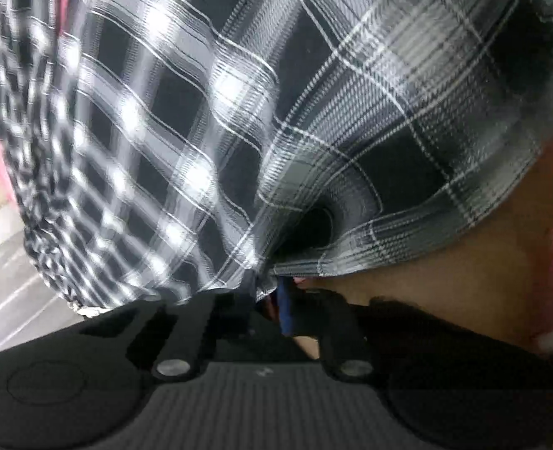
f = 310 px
**which is nearer, the spot at <222, 27> or the spot at <117, 338>
Reply in plain English.**
Comparing how far the spot at <222, 27> and the spot at <117, 338> are from the camera, the nearer is the spot at <117, 338>.

**How far into the scene is the spot at <193, 317>, counting from the camera, in inches? Reply in plain English.**
The image puts the spot at <193, 317> at a depth of 3.1 inches.

**For this image, is the spot at <94, 31> less than 4 inches away from the camera?**
No.

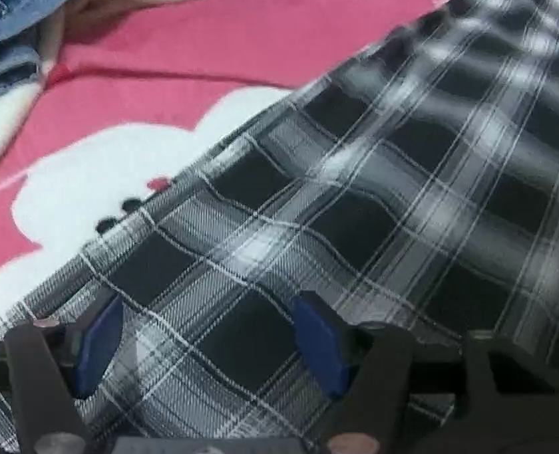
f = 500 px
**which is nearer, the spot at <62, 336> or the spot at <60, 224>
Reply in plain English.**
Comparing how far the spot at <62, 336> and the spot at <60, 224> are from the camera, the nearer is the spot at <62, 336>.

**How far into the scene is the spot at <42, 428>, counting from the camera, in inches? Reply in plain English.**
The image puts the spot at <42, 428> at a depth of 2.5 inches.

**For this image, is the spot at <146, 153> less than 4.1 inches away from the camera?**
No.

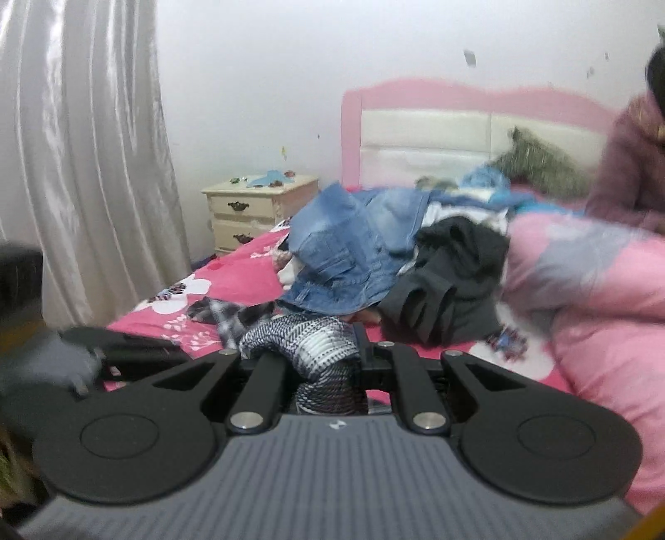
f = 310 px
**which is nearer, the spot at <339, 509> or the spot at <200, 38>
Reply in plain English.**
Comparing how far the spot at <339, 509> and the spot at <200, 38> are from the camera, the nearer is the spot at <339, 509>.

**How far into the scene is the spot at <99, 220>, counting from the camera, in inches? Reply in plain English.**
The image puts the spot at <99, 220> at a depth of 46.1 inches.

**For this image, is the spot at <525, 366> less than 6.7 inches away from the camera?**
No.

